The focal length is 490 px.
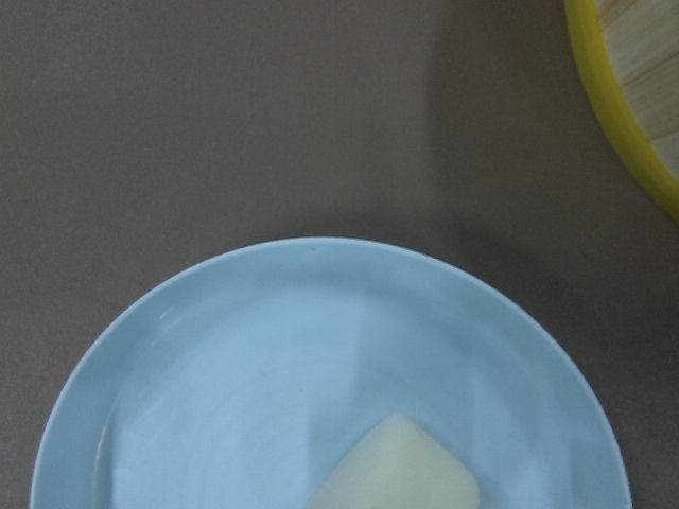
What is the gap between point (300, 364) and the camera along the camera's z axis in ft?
0.547

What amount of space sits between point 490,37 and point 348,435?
0.141m

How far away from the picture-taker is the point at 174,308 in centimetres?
15.8

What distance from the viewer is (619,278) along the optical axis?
0.535 feet

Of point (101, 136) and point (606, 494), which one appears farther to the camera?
point (101, 136)

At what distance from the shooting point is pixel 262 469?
16.8 cm

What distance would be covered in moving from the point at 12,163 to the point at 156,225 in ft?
0.186

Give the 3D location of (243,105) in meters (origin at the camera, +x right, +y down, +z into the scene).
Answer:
(-0.033, -0.052, 0.168)

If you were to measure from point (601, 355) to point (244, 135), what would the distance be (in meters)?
0.141

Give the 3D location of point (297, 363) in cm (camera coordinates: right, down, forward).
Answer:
(-1.4, 3.6, 16.7)

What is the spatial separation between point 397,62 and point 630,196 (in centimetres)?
8.9

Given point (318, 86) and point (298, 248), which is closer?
point (298, 248)

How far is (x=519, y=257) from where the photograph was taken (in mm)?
164

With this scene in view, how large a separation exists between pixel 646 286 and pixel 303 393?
0.392 ft

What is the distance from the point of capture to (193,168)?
0.170 metres

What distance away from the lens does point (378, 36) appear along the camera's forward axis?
16.5cm

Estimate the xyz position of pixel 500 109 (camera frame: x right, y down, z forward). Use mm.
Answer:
(53, -49, 164)

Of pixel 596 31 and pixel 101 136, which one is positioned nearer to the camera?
pixel 596 31

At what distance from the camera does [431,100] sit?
0.165 m

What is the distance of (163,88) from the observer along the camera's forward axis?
17.0 cm

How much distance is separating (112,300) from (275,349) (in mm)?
60
